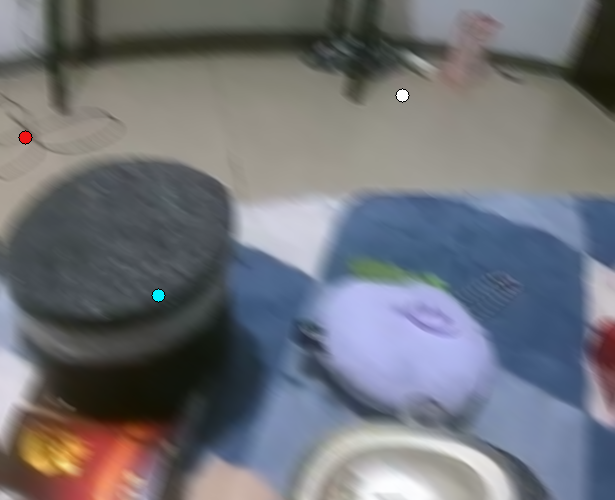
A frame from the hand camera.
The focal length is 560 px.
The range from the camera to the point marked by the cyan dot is 13.1 centimeters.
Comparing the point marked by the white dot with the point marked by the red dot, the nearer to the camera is the point marked by the red dot.
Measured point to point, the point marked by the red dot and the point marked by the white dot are 103.6 centimeters apart.
